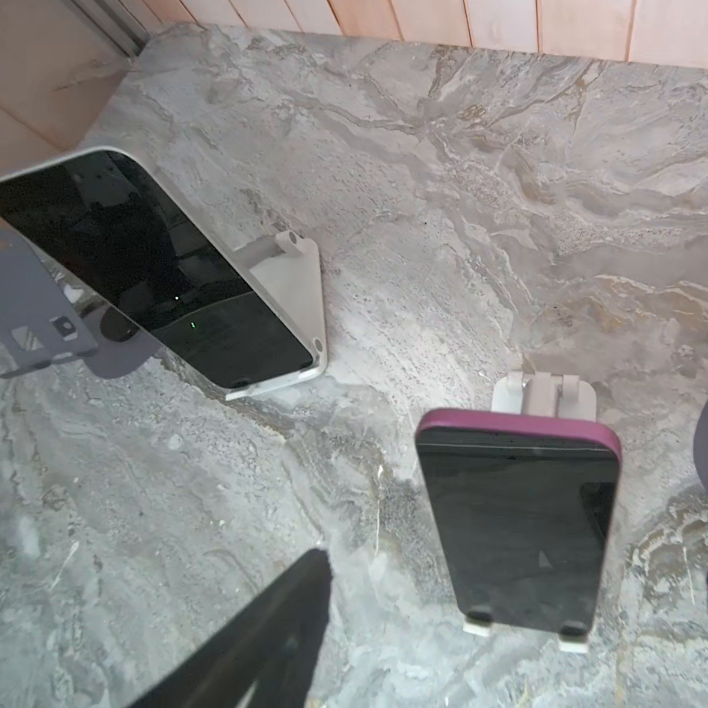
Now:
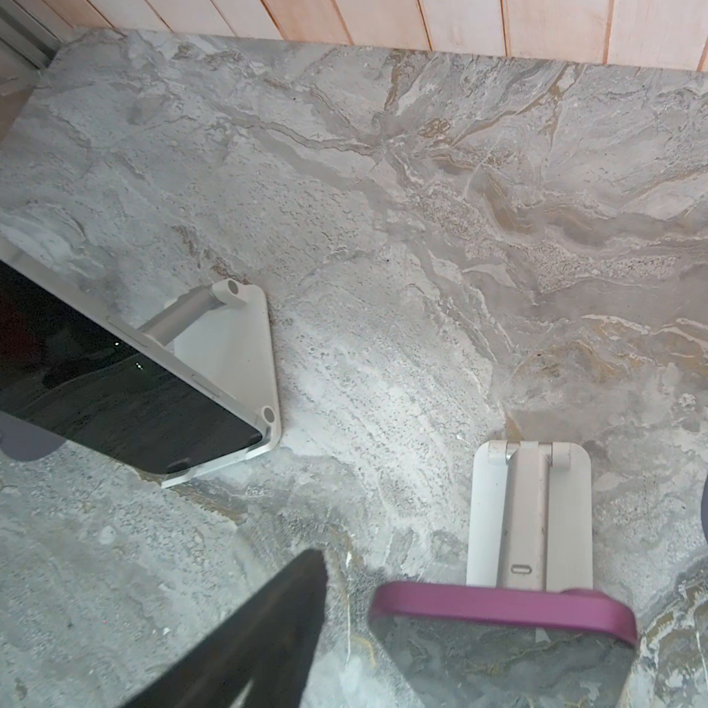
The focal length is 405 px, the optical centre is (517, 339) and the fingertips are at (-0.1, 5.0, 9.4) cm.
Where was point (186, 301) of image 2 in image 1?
[252, 247]
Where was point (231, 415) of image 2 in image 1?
[292, 334]
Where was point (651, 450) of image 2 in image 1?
[651, 391]
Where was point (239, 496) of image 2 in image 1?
[288, 415]
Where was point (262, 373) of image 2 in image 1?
[314, 311]
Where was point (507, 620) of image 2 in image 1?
[524, 433]
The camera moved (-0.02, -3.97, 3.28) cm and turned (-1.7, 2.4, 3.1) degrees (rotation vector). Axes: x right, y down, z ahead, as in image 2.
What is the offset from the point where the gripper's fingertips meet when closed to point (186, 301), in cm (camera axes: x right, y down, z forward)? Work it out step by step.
Same point in image 1: (252, 247)
Lens distortion: small
Without the rotation = (252, 247) rotated by (1.7, -2.4, -3.1) degrees = (220, 247)
Parallax in y = 247 - 301 = -54 px
Pixels from centre = 247 - 339 = -92 px
Depth = (focal length * move down - pixels from centre * move ahead) / parallax = (405 * (-3.97) - (-92) * 3.28) / (-54) = (-1607.85 - (-301.76)) / (-54) = -1306.09 / (-54) = 24.2 cm
Right of the camera = (x - centre x) * depth / focal length = (186 - 517) * 24.2 / 405 = -19.8 cm
Down from the camera = (y - centre y) * depth / focal length = (301 - 339) * 24.2 / 405 = -2.3 cm
Offset = (right, down, depth) - fingertips = (-19.8, -2.3, 24.2) - (-0.1, 5.0, 9.4) = (-19.7, -7.3, 14.8) cm
If I closed now, would that point be between the fingertips? no
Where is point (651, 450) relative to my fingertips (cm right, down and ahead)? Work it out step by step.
Same point in image 1: (651, 391)
Lens distortion: small
Without the rotation = (651, 391) rotated by (1.7, -2.4, -3.1) degrees = (634, 372)
Parallax in y = 372 - 450 = -78 px
Pixels from centre = 372 - 339 = 33 px
Depth = (focal length * move down - pixels from centre * move ahead) / parallax = (405 * (-3.97) - 33 * 3.28) / (-78) = (-1607.85 - 108.24) / (-78) = -1716.09 / (-78) = 22.0 cm
Right of the camera: about 7.3 cm
Down from the camera: about 5.7 cm
Offset = (right, down, depth) - fingertips = (7.3, 5.7, 22.0) - (-0.1, 5.0, 9.4) = (7.4, 0.7, 12.6) cm
If I closed now, would that point be between the fingertips? no
